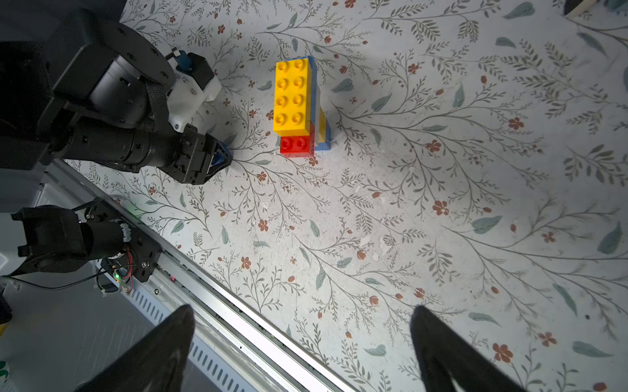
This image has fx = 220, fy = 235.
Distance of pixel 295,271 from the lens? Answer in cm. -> 32.9 cm
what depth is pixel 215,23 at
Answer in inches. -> 16.3 in
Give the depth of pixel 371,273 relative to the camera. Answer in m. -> 0.299 m
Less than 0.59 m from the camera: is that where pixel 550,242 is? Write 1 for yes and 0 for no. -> 1
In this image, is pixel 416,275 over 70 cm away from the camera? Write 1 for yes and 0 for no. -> 0
